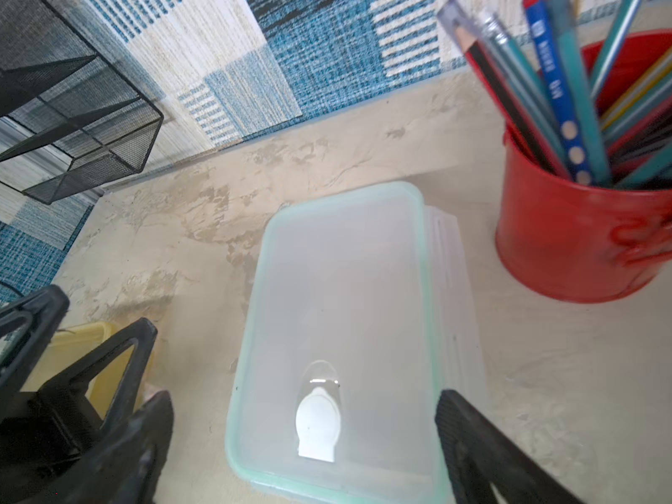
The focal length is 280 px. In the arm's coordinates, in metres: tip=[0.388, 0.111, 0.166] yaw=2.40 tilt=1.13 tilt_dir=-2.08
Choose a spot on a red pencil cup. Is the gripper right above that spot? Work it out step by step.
Red pencil cup: pixel (586, 244)
Where the gripper would land: (401, 440)
Error right in the image ≈ 0.122 m
Error up in the image ≈ 0.073 m
Image right, in the arm's axes = (cos(yaw), sin(yaw)) = (cos(2.40), sin(2.40)) = (-0.737, 0.675)
Image up, in the arm's axes = (-sin(yaw), cos(yaw)) = (-0.675, -0.737)
Move = error right × image right + error up × image up = 0.122 × (-0.737, 0.675) + 0.073 × (-0.675, -0.737) = (-0.139, 0.029) m
Goal = tip + move = (0.388, 0.111) + (-0.139, 0.029) = (0.249, 0.140) m
Distance to move = √((-0.139)² + 0.029²) = 0.142 m
Lined up (within 0.02 m)? 0.142 ≥ 0.02, so no
